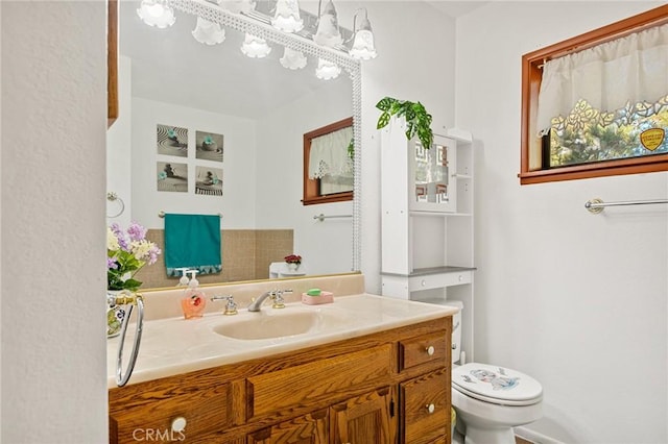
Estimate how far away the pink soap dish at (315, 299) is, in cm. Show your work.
Endpoints: (301, 299), (334, 297)
Real size ~ 14.1 cm
Apparent size = sqrt((334 - 301)**2 + (299 - 297)**2) = 33 px
Focal length ~ 400 px
Depth = focal length * real size / apparent size = 400 * 14.1 / 33 = 170.9 cm
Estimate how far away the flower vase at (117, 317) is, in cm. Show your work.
Endpoints: (116, 290), (116, 336)
Real size ~ 13.4 cm
Apparent size = 336 - 290 = 46 px
Depth = focal length * real size / apparent size = 400 * 13.4 / 46 = 116.5 cm
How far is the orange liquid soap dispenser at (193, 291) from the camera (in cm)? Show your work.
Endpoints: (193, 269), (193, 318)
Real size ~ 17.6 cm
Apparent size = 318 - 269 = 49 px
Depth = focal length * real size / apparent size = 400 * 17.6 / 49 = 143.7 cm
